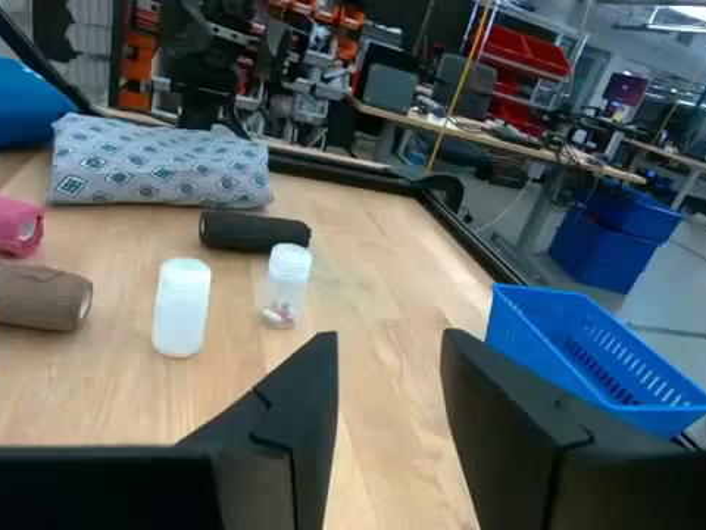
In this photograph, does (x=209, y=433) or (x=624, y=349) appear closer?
(x=209, y=433)

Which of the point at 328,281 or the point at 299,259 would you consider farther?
the point at 328,281

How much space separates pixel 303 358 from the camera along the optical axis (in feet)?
0.28

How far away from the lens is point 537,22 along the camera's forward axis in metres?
4.55

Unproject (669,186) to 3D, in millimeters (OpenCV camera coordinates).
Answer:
(3173, -788, 4779)

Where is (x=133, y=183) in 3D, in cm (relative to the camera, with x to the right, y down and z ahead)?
(-22.2, -8.2, 46.9)

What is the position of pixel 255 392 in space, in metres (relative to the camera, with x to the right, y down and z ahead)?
(-0.015, 0.020, 0.073)

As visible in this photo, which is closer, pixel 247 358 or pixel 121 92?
pixel 247 358

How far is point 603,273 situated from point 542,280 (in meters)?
0.52

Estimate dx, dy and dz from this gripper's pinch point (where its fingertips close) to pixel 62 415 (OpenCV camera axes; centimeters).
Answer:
(-16.8, 6.4, 14.5)

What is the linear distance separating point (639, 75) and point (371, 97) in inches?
134.09

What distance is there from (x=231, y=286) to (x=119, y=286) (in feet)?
0.30

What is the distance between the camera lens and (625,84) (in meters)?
4.44

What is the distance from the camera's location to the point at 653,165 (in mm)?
4735

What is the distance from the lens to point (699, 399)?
348mm

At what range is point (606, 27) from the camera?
4.55 m

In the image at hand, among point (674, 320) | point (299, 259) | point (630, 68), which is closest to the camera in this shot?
point (299, 259)

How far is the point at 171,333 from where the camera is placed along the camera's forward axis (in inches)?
12.09

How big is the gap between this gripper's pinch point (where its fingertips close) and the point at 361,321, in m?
0.32

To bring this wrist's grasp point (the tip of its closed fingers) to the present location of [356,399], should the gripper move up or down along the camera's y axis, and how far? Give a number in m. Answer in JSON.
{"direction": "down", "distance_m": 0.076}

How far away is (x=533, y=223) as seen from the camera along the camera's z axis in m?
3.28

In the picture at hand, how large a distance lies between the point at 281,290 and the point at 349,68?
7.499 feet

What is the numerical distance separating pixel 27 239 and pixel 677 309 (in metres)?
3.79

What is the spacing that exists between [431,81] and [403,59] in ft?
3.36

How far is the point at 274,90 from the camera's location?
98.37 inches

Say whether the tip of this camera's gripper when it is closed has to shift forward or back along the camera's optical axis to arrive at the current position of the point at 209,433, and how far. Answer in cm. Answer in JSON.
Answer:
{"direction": "back", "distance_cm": 4.9}

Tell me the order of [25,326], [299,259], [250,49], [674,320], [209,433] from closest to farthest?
[209,433]
[25,326]
[299,259]
[250,49]
[674,320]
